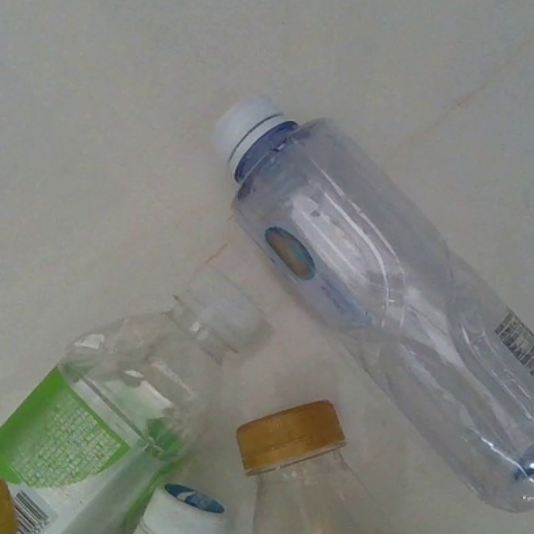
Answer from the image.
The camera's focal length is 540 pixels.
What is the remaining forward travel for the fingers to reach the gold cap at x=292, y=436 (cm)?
Around 8.3 centimetres forward.

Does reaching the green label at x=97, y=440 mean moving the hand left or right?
Confirmed: left.

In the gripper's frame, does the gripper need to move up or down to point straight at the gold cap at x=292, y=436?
It's down.

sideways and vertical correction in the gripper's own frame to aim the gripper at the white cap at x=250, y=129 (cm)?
It's 1.0 centimetres left and 4.4 centimetres up.

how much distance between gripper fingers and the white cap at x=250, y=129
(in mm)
My estimate: 153 millimetres.

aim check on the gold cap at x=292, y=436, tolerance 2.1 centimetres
no

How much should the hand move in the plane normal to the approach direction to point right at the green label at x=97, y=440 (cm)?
It's 6.0 centimetres left and 4.5 centimetres down.

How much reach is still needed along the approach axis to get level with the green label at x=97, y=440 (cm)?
7.1 centimetres ahead.

